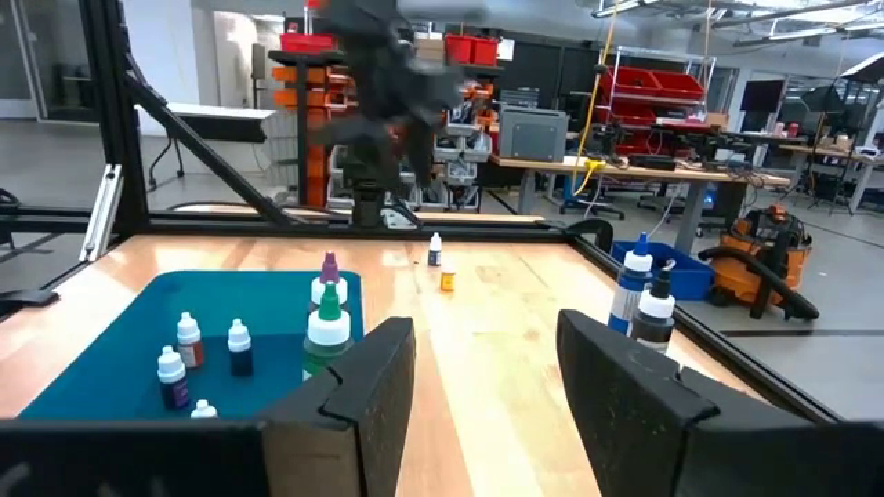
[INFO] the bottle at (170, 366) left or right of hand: Left
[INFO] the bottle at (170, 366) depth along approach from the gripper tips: 18.0 cm
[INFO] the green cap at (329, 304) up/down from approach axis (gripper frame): Down by 8.1 cm
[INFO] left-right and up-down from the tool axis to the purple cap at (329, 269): Left by 9.8 cm; down by 7.9 cm
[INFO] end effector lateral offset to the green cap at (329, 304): Left by 8.6 cm
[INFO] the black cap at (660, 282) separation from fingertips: 32.8 cm
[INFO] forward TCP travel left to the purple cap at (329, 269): 22.0 cm
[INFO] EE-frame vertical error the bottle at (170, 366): Down by 13.9 cm
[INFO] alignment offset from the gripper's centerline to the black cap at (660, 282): Right by 17.7 cm; down by 10.5 cm
